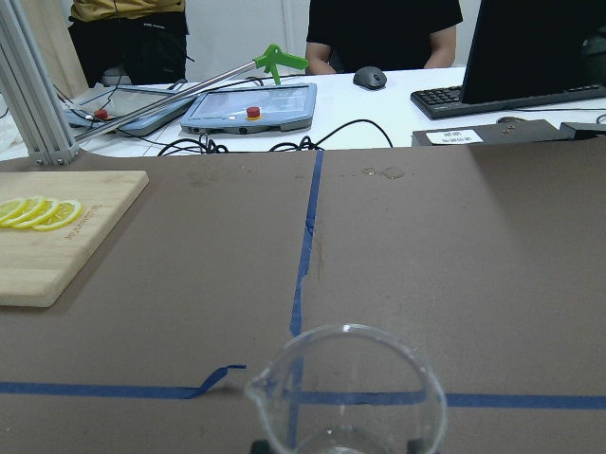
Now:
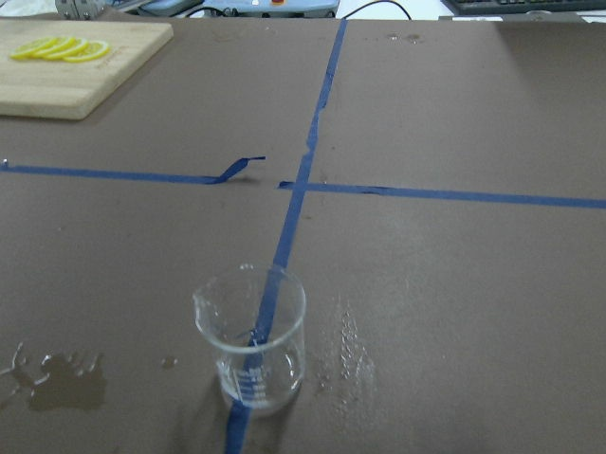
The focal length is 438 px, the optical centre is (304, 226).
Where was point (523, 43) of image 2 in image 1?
[501, 173]
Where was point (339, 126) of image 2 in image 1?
[324, 301]
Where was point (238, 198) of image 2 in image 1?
[219, 419]
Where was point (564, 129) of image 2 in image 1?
[558, 292]
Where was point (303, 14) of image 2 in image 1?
[279, 127]
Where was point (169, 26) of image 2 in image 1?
[144, 173]
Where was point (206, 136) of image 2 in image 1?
[182, 323]
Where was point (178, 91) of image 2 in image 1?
[153, 259]
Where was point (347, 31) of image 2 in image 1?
[324, 167]
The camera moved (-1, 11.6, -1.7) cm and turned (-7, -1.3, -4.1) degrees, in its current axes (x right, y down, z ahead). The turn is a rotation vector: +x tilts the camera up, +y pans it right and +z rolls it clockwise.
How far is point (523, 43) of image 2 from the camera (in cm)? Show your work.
In image 1: (501, 173)
Lens distortion: small
With the camera's turn undone = (501, 173) rotated by (7, 1.3, 4.1) degrees = (523, 132)
Shift in y = 132 − 43 = 89 px
Pixels from centre = 132 − 226 = -94 px
Depth = (focal length × move down − pixels from centre × move ahead) ÷ shift = (438 × 11.6 − (-94) × (-1.7)) ÷ 89 = (5080.8 − 159.8) ÷ 89 = 4921 ÷ 89 = 55.3 cm
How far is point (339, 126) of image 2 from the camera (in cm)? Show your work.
In image 1: (324, 301)
Lens distortion: small
With the camera's turn undone = (324, 301) rotated by (7, 1.3, 4.1) degrees = (330, 248)
Shift in y = 248 − 126 = 122 px
Pixels from centre = 248 − 226 = 22 px
Depth = (focal length × move down − pixels from centre × move ahead) ÷ shift = (438 × 11.6 − 22 × (-1.7)) ÷ 122 = (5080.8 − (-37.4)) ÷ 122 = 5118.2 ÷ 122 = 42.0 cm
